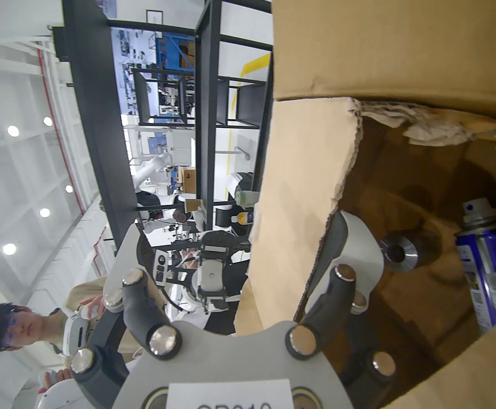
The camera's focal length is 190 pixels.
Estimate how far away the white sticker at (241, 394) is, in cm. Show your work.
Physical size ≈ 3.1 cm
Opposite edges: (167, 394), (291, 394)
Size in the image = 291 − 167 = 124 px
Distance from the camera = focal length × physical size / size in the image = 190 × 3.1 / 124 = 4.8 cm
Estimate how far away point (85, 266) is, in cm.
345.9
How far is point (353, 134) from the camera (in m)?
0.09
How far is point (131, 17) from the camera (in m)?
1.97
